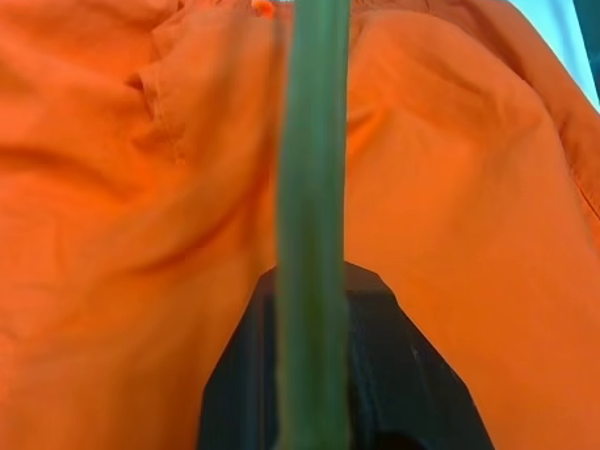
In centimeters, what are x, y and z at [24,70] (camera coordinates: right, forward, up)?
(-10.3, 18.8, 5.8)

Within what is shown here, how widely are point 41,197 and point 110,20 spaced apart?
78 mm

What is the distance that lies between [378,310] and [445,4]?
222 mm

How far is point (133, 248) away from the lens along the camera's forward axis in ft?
0.539

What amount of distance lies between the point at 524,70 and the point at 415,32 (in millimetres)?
50

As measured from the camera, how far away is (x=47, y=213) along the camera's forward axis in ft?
0.579

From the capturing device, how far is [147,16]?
0.210 metres

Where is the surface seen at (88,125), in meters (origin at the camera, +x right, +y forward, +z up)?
(-0.078, 0.190, 0.037)

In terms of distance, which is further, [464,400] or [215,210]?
[215,210]

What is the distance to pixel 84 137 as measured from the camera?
0.188 m

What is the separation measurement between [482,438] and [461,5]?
23.6 centimetres

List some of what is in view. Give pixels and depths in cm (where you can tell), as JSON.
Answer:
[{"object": "wire", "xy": [311, 242]}, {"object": "shorts", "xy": [47, 242], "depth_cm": 16.9}]

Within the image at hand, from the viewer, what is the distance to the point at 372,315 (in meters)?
0.075

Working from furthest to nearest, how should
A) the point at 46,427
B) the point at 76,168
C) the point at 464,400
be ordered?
the point at 76,168 → the point at 46,427 → the point at 464,400

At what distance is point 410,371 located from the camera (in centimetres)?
6.7

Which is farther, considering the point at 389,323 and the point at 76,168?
the point at 76,168

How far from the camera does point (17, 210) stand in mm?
177

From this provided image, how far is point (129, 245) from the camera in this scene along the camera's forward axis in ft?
0.540
